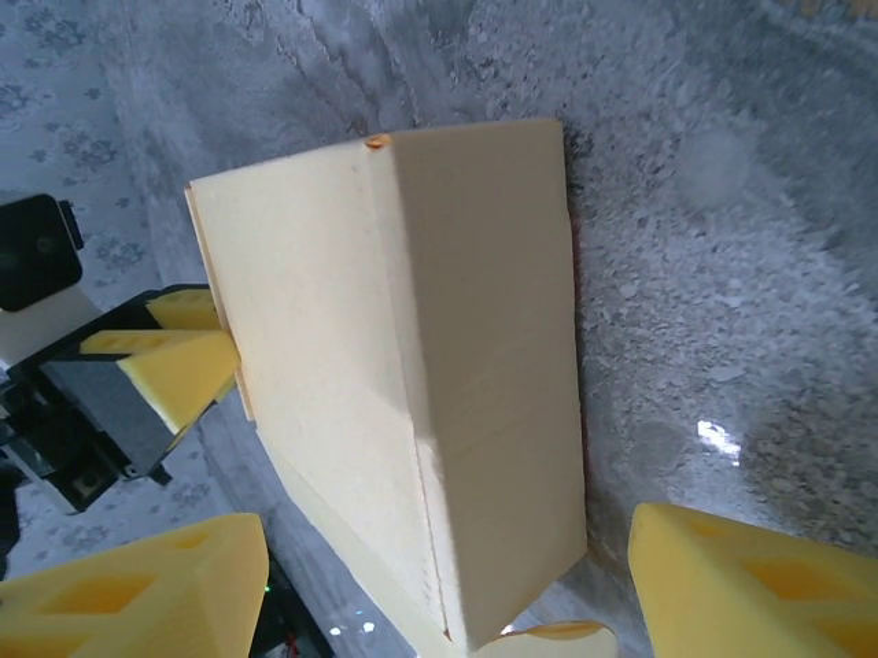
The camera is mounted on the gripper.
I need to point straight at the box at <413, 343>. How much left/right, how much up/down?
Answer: left: 1 centimetre, then up: 3 centimetres
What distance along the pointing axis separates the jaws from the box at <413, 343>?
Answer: approx. 1 centimetre
